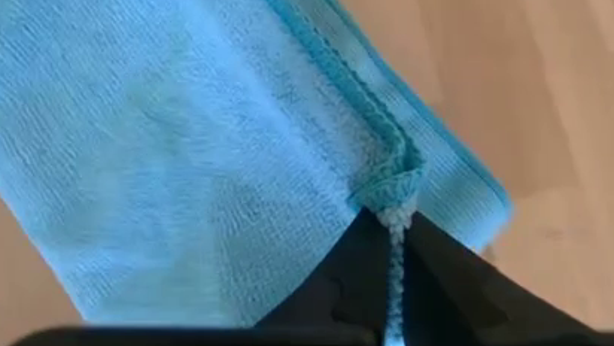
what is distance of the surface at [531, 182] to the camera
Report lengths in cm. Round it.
21 cm.

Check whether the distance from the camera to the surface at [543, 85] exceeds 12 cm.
Yes.

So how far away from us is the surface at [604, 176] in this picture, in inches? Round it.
8 in.

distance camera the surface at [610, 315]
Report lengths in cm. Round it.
20 cm.

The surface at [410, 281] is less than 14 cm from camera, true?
Yes.

